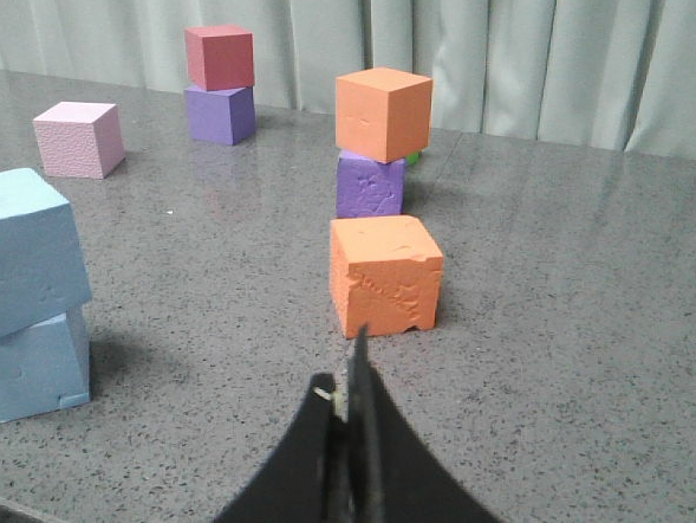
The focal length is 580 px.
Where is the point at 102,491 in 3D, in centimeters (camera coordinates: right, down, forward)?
(-12.0, 11.2, 28.4)

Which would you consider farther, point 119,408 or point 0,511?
point 119,408

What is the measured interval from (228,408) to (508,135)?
0.557 meters

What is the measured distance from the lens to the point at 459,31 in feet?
2.316

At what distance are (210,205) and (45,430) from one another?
28.1 centimetres

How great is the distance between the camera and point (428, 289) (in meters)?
0.382

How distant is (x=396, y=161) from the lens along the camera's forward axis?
504 millimetres

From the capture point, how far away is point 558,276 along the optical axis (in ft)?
1.529

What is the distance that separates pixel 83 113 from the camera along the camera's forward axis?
23.27 inches

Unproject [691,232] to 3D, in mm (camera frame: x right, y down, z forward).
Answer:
(311, -26, 538)

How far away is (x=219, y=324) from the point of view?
0.397 m

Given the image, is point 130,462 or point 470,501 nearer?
point 470,501

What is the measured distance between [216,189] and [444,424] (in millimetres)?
355

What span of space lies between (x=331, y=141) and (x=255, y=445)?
1.551 ft

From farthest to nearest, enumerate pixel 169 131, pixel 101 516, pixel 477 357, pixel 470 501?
1. pixel 169 131
2. pixel 477 357
3. pixel 101 516
4. pixel 470 501

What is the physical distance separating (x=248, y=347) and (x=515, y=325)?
184 millimetres

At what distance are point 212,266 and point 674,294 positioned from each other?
35.5cm

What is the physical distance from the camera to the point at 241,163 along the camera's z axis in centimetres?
64.5

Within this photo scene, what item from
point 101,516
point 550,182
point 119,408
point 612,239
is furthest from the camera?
point 550,182

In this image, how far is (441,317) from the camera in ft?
1.354

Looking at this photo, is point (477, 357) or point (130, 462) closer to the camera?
point (130, 462)

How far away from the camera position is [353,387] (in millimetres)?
103

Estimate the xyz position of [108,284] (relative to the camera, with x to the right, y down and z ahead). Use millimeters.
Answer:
(-180, 17, 435)
